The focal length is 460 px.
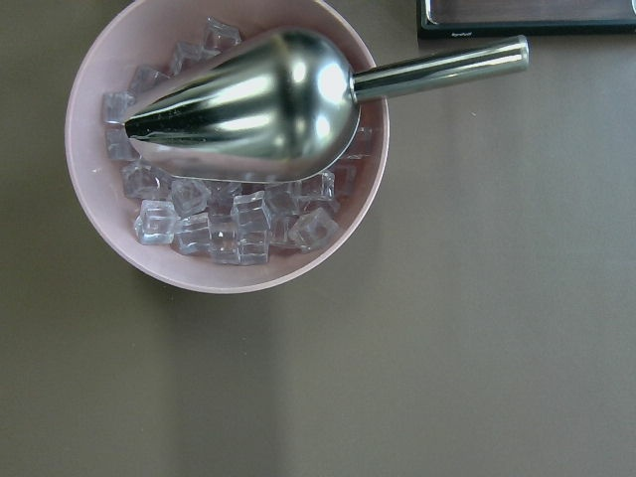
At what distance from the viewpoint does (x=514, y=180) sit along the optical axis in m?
0.37

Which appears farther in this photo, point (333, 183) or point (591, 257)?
point (591, 257)

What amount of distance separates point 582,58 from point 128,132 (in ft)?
1.16

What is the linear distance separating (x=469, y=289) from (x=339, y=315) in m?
0.11

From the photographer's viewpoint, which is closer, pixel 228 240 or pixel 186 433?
pixel 228 240

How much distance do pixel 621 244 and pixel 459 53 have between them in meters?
0.23

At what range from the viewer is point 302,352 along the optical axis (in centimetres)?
37.0

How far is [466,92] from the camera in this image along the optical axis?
374 millimetres

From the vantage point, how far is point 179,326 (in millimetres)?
374

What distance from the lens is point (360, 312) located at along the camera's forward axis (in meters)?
0.37

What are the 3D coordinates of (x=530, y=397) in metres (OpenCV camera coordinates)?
(0.167, 0.127, 0.365)

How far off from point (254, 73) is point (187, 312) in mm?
202

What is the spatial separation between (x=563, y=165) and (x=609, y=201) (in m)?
0.05

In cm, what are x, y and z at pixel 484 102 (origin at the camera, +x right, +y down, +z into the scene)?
(13.4, -10.9, 37.4)

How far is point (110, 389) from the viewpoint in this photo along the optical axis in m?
0.37

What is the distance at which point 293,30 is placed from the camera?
0.889 feet

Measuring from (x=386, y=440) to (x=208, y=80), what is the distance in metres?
0.30

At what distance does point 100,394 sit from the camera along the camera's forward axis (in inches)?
14.68

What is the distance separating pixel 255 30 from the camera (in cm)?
32.0

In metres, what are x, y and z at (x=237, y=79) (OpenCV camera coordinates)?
(-0.048, -0.092, 0.270)
